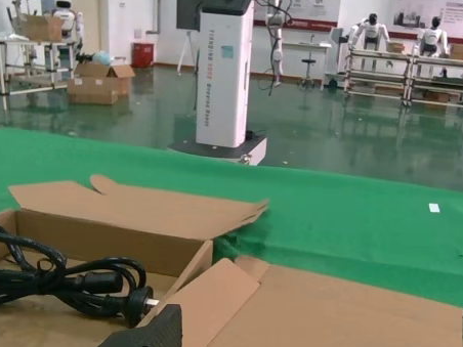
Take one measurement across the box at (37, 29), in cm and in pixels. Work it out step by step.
Physical size ≈ 28.7 cm
Edge pixels: (37, 15), (37, 41)
Size in the image = 41 - 15 = 26 px
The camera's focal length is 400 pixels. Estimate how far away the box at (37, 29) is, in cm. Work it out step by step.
Distance = focal length * physical size / size in the image = 400 * 28.7 / 26 = 441.5 cm
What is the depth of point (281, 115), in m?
4.79
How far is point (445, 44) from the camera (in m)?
5.83
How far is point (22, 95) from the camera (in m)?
4.65
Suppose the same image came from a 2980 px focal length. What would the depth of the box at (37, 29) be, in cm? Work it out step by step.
Distance = focal length * physical size / size in the image = 2980 * 28.7 / 26 = 3289.5 cm
